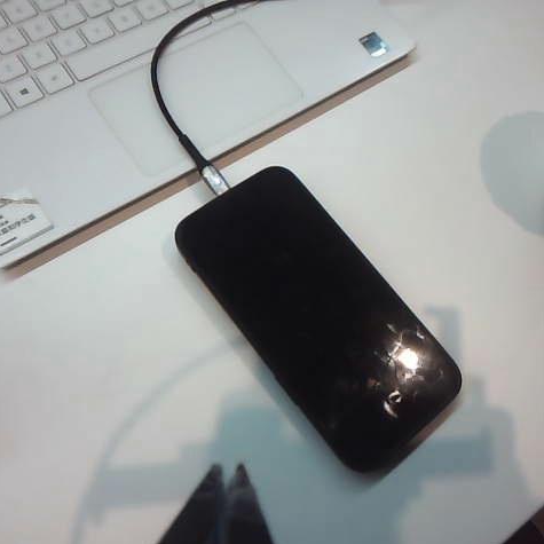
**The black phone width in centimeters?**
8.0

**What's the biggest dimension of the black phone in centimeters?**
16.3

